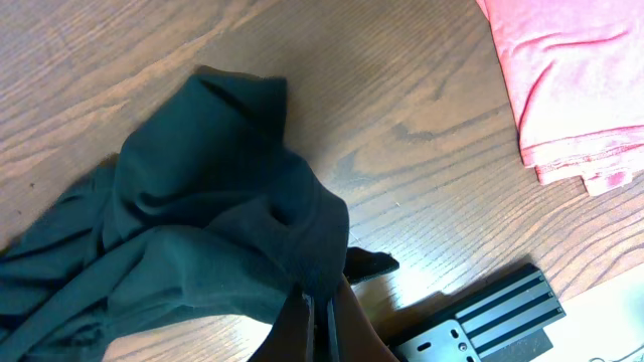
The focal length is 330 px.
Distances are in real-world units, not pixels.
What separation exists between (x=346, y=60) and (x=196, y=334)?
366 millimetres

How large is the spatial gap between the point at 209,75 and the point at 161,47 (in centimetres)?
6.5

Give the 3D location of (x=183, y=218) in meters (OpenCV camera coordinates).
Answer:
(-0.146, 0.042, 0.351)

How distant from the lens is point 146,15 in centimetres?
35.8

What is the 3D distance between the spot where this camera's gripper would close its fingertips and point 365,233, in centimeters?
28.1

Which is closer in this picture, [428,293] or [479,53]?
[479,53]

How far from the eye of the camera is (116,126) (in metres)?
0.374

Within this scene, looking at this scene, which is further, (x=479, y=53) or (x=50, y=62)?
(x=50, y=62)

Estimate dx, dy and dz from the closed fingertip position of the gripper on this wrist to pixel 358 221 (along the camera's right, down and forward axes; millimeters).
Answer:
(45, 13, 273)

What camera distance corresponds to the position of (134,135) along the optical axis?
36.4 cm

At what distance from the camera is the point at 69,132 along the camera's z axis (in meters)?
0.378

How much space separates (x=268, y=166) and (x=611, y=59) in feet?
1.194

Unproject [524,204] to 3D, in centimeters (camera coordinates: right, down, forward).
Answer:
(22.5, 2.8, 35.4)

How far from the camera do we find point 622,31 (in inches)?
12.61

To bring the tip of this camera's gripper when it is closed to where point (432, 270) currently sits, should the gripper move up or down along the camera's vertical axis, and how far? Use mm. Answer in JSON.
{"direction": "down", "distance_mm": 69}

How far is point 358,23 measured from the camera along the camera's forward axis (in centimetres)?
34.5

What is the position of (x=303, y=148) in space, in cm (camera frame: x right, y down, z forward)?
(-1.7, -3.5, 36.3)

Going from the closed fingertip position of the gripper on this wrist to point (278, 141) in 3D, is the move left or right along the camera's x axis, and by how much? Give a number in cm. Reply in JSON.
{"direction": "left", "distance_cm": 4.4}

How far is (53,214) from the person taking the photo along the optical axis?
1.232ft

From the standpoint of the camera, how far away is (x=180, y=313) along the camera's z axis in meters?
0.373

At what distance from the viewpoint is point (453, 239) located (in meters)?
0.363

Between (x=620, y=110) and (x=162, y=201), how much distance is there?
48.8 cm

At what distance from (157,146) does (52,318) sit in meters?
0.225

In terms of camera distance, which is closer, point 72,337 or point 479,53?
point 479,53

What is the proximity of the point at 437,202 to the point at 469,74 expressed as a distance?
0.140 m
